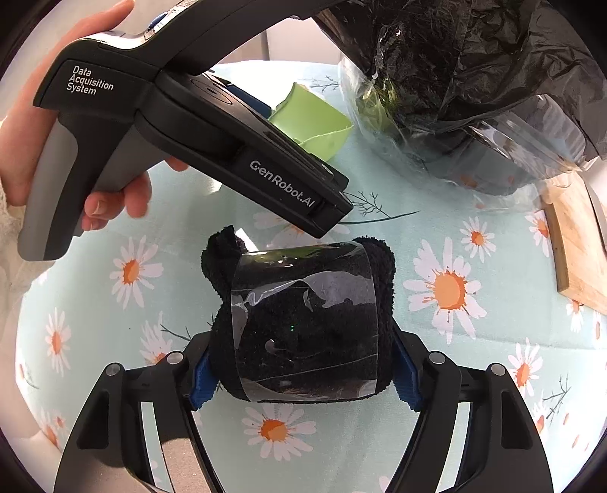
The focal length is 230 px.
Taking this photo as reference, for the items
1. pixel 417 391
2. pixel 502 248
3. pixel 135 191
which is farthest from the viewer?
pixel 502 248

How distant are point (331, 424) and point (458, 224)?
157 mm

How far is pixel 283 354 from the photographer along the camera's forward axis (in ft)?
0.231

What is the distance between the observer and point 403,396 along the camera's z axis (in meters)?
0.072

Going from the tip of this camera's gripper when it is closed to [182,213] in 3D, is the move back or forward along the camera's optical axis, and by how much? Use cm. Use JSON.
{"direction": "forward", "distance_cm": 2.5}

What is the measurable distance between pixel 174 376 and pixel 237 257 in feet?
0.166

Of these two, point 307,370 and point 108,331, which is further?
point 108,331

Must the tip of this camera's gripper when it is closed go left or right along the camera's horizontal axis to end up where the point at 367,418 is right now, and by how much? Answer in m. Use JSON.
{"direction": "right", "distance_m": 0.034}

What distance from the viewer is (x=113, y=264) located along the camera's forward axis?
0.459ft

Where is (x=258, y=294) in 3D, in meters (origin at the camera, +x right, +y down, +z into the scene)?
(-0.014, 0.013, 0.074)

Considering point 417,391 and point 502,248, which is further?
point 502,248

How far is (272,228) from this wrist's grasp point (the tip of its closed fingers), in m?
0.057

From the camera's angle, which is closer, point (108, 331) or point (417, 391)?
point (417, 391)

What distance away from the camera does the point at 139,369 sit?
68 mm

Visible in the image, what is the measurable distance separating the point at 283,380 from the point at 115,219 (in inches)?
7.69

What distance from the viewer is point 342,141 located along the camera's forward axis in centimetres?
15.2

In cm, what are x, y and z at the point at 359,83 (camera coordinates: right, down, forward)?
(3.7, -10.9, 11.9)

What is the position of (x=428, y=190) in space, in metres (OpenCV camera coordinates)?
(0.096, -0.047, 0.155)

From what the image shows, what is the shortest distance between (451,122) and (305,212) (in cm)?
8.0

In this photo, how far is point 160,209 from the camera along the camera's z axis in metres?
0.156

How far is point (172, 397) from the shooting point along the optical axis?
0.054m

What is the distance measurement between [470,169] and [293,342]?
0.455 feet

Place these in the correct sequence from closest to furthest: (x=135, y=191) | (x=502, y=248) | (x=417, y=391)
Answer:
(x=417, y=391), (x=135, y=191), (x=502, y=248)

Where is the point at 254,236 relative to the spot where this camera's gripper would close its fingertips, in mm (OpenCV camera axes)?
(-31, -47, 15)

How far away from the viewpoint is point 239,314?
0.237 ft

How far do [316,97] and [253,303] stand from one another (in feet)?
0.562

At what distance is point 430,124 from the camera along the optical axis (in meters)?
0.091
